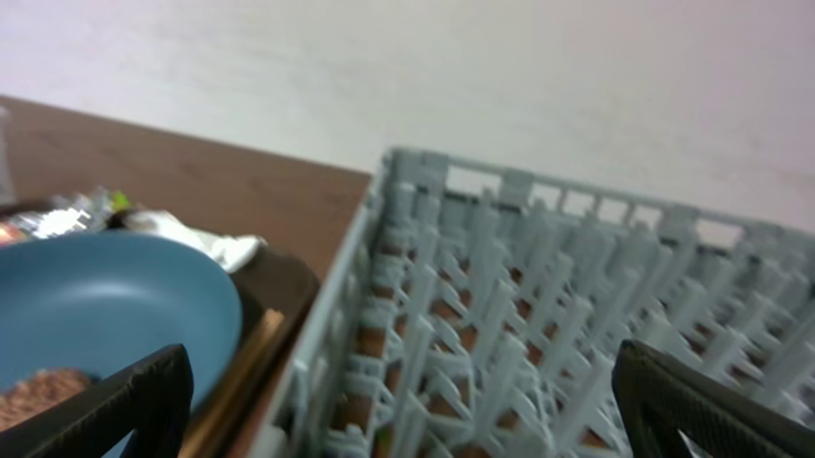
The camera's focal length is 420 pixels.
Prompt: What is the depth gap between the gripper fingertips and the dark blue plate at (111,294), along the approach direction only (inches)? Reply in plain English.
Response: The approach depth from the fingertips to the dark blue plate at (111,294) is about 7.3in.

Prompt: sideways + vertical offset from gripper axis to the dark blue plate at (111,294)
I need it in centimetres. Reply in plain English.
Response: Aligning the claw with the dark blue plate at (111,294) in gripper coordinates takes 22.1cm to the left and 10.3cm down.

